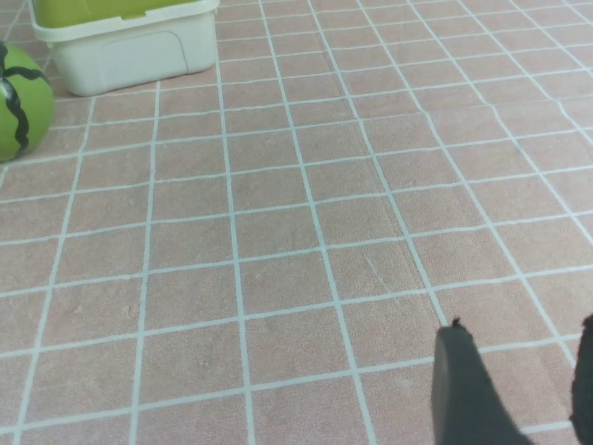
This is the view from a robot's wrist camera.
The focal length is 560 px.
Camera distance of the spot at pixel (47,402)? Close to 26.5 centimetres.
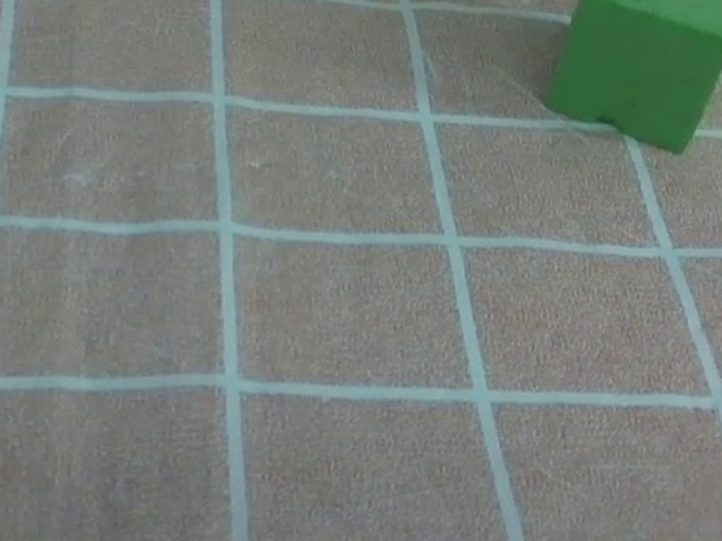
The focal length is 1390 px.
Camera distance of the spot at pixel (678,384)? Close to 27.6 centimetres.
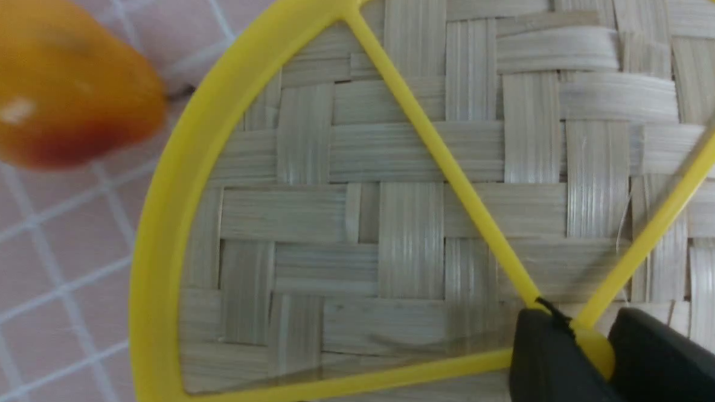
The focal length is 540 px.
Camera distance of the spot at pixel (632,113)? Close to 14.4 centimetres.
